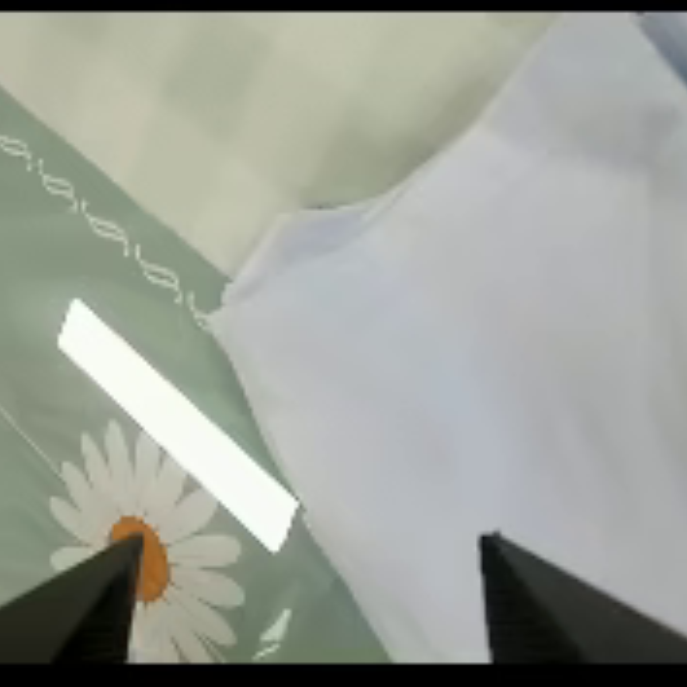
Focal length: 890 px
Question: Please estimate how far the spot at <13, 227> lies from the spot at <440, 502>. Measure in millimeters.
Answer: approximately 247mm

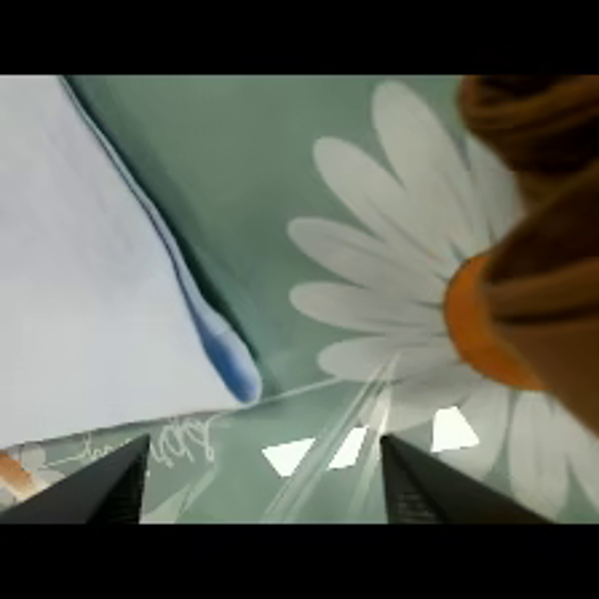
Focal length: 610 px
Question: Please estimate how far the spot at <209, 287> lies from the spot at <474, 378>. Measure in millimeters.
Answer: approximately 88mm

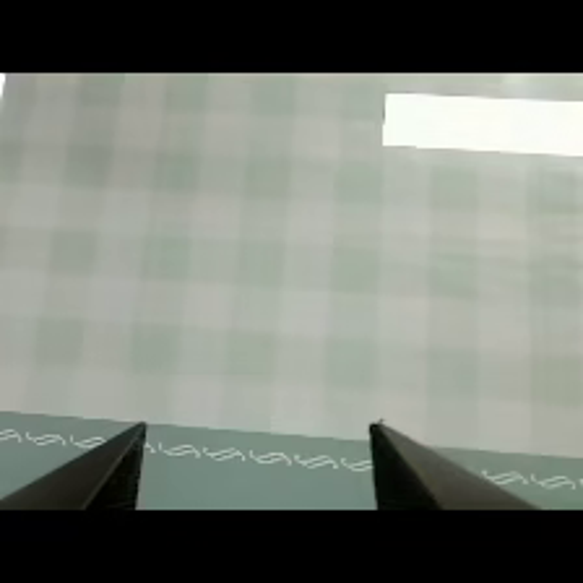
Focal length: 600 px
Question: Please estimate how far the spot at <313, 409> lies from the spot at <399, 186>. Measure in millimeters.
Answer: approximately 206mm

